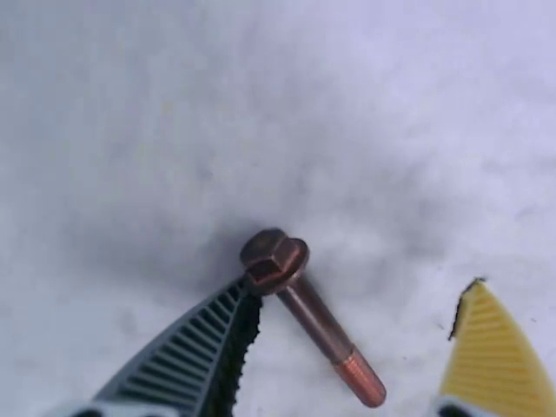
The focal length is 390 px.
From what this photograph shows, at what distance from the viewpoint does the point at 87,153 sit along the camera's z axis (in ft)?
0.342

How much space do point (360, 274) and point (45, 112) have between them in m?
0.102

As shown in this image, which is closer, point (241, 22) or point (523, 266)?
point (241, 22)

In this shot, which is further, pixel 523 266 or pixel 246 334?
pixel 523 266

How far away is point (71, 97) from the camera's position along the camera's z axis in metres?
0.100

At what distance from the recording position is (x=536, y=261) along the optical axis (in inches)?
5.58

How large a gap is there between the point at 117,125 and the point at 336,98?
6.1cm

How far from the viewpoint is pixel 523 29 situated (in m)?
0.117

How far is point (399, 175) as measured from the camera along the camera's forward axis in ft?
0.403

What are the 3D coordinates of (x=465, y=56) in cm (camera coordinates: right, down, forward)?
(5.5, -4.5, 11.6)

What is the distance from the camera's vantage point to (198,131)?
108 mm

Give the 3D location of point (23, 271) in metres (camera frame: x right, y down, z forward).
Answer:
(-0.071, 0.017, 0.110)

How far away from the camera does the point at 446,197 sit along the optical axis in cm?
12.8

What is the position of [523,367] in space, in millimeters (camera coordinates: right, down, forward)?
(54, 35, 86)

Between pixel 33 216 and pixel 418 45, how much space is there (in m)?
0.117

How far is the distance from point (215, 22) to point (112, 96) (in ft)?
0.108

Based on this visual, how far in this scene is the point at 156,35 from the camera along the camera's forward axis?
0.328 ft

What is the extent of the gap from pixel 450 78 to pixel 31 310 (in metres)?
0.140

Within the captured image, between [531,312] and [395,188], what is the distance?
3.07 inches

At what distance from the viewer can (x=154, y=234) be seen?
114 mm
